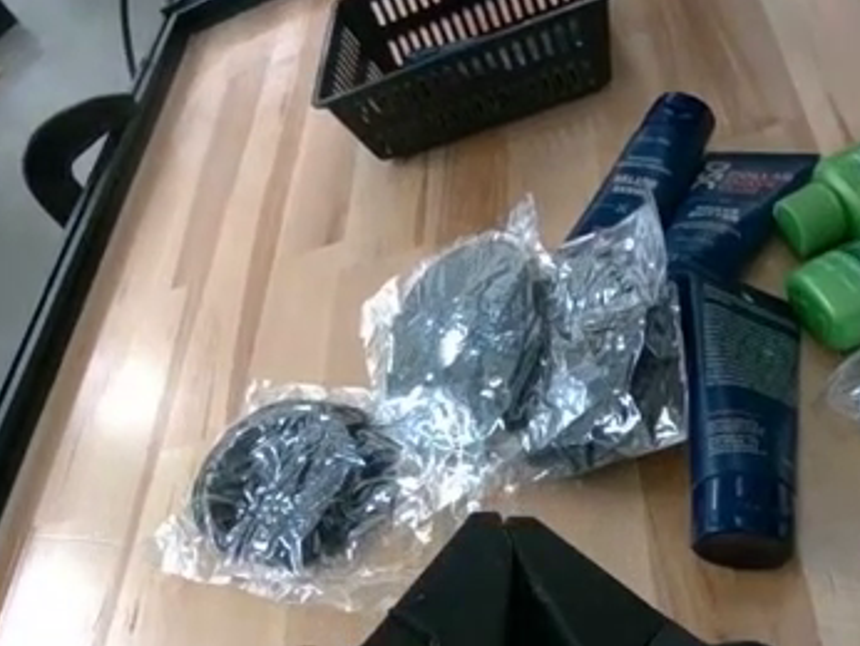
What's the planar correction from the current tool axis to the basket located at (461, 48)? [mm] right 3 mm, then up 95 mm
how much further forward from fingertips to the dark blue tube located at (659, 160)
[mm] 245 mm
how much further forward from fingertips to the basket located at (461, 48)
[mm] 321 mm
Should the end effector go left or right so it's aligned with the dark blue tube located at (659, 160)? right
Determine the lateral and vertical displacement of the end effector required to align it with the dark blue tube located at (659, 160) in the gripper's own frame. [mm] right 81 mm, then up 46 mm
